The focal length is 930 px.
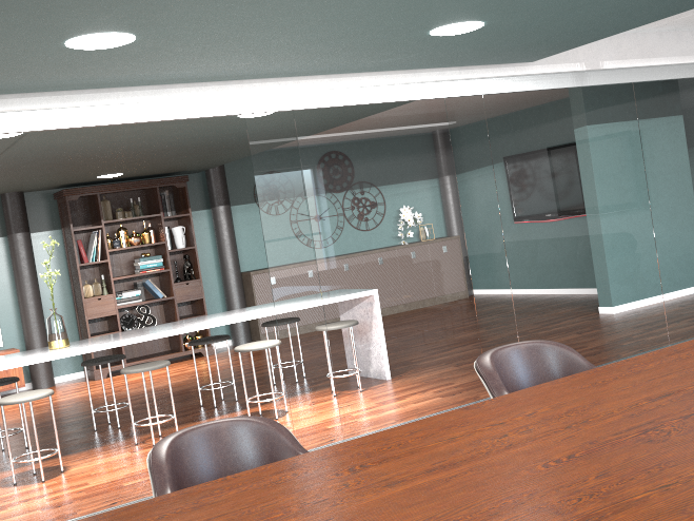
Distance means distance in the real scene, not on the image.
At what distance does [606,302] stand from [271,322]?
9.55ft

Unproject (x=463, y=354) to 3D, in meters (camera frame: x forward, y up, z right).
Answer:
(5.43, -0.55, 0.68)

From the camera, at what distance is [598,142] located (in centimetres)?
600

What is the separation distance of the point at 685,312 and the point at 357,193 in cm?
266

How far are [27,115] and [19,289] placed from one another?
228 inches

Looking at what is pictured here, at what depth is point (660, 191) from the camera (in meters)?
6.26

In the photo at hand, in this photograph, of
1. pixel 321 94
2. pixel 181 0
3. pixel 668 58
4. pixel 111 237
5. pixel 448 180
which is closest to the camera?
pixel 181 0

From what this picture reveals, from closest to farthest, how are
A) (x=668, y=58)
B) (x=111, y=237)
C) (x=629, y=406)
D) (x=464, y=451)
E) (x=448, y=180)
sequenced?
(x=464, y=451) → (x=629, y=406) → (x=448, y=180) → (x=668, y=58) → (x=111, y=237)

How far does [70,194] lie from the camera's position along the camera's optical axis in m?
9.64

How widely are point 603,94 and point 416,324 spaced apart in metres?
2.08

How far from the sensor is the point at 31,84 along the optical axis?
4025mm

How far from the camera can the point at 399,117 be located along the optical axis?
5278 millimetres

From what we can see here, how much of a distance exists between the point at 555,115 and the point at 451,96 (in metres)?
0.81

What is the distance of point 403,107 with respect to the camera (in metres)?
5.29

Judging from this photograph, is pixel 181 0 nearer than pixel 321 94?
Yes

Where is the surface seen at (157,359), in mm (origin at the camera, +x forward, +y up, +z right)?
(10036, -1045, -2010)

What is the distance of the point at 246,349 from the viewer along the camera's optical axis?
6273 mm

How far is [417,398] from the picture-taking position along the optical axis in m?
5.27

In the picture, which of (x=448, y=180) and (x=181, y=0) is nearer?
(x=181, y=0)

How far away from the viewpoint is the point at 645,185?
20.3 ft

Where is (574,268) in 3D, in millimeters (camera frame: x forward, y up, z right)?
(5864, -50, 1441)

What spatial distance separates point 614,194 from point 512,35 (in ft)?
6.27
